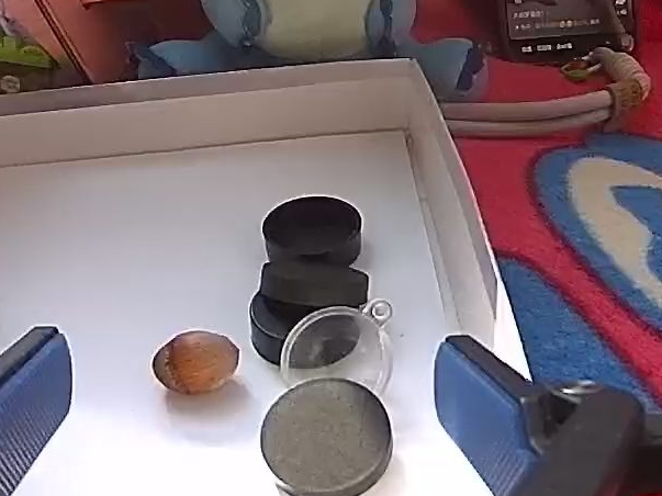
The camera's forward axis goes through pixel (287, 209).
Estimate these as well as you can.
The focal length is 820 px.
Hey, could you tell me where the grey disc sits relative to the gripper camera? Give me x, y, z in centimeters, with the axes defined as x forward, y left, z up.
19.6, -1.7, -7.1
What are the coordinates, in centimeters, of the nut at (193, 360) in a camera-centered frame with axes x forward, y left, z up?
22.2, 1.9, -5.9
